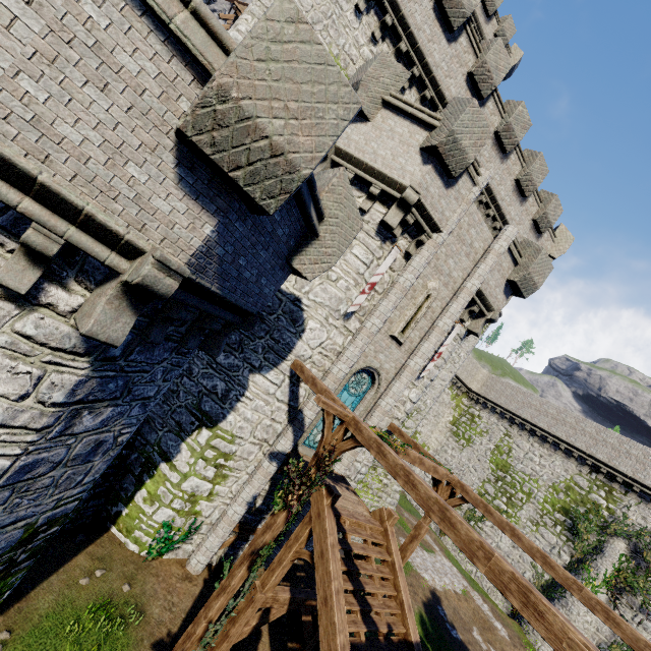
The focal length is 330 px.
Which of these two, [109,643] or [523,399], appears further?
[523,399]

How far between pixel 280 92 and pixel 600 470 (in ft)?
110

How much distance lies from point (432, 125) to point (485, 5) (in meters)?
25.1

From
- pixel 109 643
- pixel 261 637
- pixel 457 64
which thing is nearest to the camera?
pixel 109 643

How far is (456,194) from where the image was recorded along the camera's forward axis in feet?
37.0

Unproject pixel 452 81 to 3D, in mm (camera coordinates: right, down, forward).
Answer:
(5410, -10408, 13906)

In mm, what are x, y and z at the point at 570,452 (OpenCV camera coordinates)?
(20551, 10638, 27344)

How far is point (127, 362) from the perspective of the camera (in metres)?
5.35

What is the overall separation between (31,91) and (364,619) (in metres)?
11.1

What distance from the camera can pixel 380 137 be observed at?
427 inches

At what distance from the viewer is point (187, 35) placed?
3482 mm

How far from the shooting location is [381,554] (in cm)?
955

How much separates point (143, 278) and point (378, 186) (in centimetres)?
883

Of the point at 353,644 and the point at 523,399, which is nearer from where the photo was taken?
the point at 353,644

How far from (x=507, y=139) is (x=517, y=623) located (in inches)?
1243

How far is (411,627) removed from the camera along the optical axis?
857cm

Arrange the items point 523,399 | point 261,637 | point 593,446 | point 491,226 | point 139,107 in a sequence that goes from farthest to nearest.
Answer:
point 523,399
point 593,446
point 491,226
point 261,637
point 139,107

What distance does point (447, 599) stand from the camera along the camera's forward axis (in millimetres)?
20031

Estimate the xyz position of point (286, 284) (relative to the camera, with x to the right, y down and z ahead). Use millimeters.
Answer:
(-1321, -1389, 10977)

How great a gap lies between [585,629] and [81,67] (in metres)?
35.0

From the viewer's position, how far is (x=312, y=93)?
3756 millimetres

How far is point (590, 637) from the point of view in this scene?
2150cm

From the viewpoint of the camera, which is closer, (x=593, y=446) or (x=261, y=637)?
(x=261, y=637)
